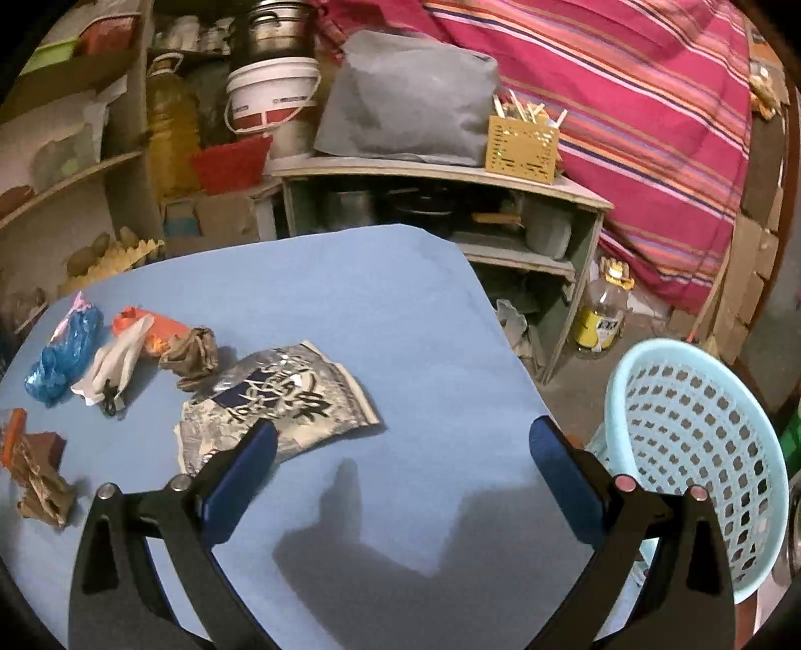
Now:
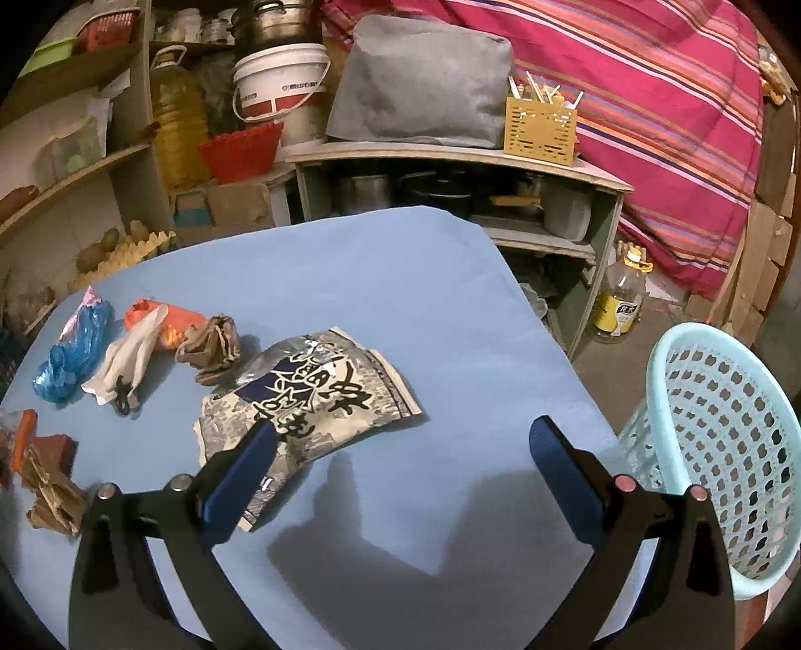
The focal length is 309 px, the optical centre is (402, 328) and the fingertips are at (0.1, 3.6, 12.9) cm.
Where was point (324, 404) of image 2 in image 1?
[289, 411]
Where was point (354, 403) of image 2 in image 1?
[316, 411]
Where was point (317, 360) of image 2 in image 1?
[286, 372]
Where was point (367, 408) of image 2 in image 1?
[328, 416]
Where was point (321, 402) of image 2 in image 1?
[286, 409]
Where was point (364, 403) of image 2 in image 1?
[325, 412]
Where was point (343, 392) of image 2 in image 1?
[306, 401]
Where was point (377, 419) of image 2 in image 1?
[337, 427]
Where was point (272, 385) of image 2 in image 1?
[245, 393]
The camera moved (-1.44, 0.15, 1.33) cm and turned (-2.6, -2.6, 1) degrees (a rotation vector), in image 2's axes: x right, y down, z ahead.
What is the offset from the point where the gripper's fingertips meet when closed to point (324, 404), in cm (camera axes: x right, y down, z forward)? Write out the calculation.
Same point in image 1: (289, 411)
Lens distortion: too large to triangulate
Depth ≈ 14.2 cm
Right of the camera ≈ -3.7 cm
Down from the camera ≈ 3.6 cm
From the fingertips = (right, down, depth) − fingertips = (-3.7, 3.6, 14.2) − (0.1, 3.6, 12.9) = (-3.8, 0.0, 1.3) cm
Would closing now pinch that exact spot? maybe
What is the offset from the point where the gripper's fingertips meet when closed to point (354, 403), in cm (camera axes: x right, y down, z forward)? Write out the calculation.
Same point in image 1: (316, 411)
Lens distortion: too large to triangulate
Depth ≈ 14.5 cm
Right of the camera = (x − centre x) × depth / focal length = (354 − 402) × 14.5 / 309 = -2.3 cm
Down from the camera = (y − centre y) × depth / focal length = (403 − 328) × 14.5 / 309 = 3.5 cm
From the fingertips = (right, down, depth) − fingertips = (-2.3, 3.5, 14.5) − (0.1, 3.6, 12.9) = (-2.4, -0.1, 1.6) cm
Would closing now pinch that exact spot? no
